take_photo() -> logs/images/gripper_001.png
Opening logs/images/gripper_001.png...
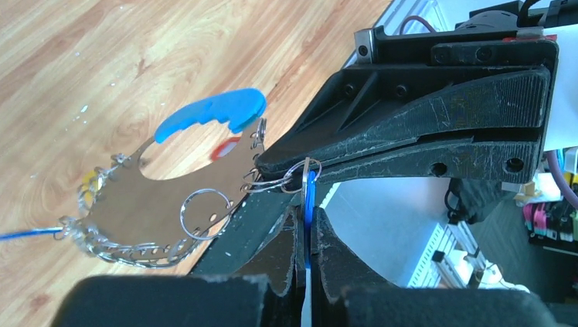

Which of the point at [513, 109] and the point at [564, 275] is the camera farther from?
point at [564, 275]
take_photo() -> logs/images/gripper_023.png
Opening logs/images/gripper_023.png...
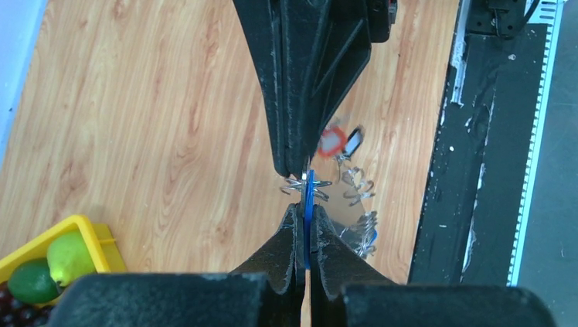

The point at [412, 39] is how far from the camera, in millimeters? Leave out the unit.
477
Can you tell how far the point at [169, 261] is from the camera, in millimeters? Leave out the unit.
517
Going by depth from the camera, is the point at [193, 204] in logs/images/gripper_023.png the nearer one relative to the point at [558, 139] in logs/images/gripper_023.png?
No
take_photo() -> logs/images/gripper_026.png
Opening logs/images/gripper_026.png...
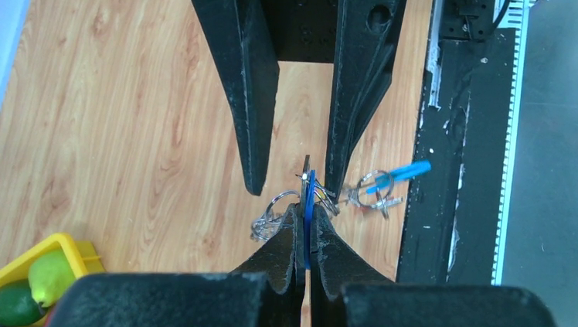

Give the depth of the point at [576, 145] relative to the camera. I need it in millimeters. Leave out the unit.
416
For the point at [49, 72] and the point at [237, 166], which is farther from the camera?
point at [49, 72]
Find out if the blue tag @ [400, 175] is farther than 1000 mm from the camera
No
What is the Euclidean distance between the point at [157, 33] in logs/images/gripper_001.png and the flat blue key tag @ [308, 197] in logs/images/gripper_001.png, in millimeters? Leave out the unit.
348
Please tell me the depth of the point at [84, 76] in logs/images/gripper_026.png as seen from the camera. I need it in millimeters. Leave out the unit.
594
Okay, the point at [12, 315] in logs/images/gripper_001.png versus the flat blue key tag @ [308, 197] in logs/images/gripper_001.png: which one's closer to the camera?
flat blue key tag @ [308, 197] in logs/images/gripper_001.png
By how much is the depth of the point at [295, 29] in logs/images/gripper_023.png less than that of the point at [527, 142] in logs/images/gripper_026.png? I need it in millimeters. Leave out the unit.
300
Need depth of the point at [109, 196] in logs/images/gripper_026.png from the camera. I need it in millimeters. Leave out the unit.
548
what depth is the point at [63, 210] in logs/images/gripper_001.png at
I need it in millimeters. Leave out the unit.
350
